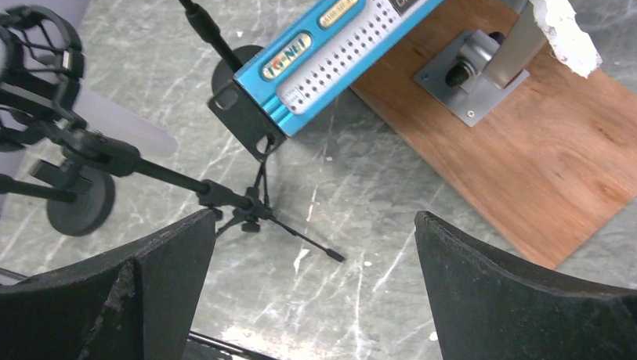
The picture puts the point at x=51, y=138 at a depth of 190 millimeters.
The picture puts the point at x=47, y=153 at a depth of 562 millimeters.
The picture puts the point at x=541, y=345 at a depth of 61 millimeters.
